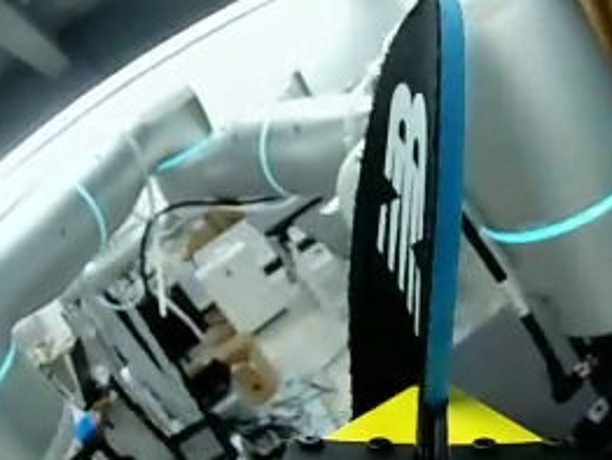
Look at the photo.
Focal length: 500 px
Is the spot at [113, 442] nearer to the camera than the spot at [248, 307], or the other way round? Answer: the spot at [113, 442]
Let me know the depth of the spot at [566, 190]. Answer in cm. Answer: around 19cm
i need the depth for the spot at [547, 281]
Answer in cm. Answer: around 22cm
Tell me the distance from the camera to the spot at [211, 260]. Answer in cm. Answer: around 403cm
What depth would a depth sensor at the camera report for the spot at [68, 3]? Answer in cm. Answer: around 381cm
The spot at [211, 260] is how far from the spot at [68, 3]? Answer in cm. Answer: around 267cm
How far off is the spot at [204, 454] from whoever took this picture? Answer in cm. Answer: around 185cm
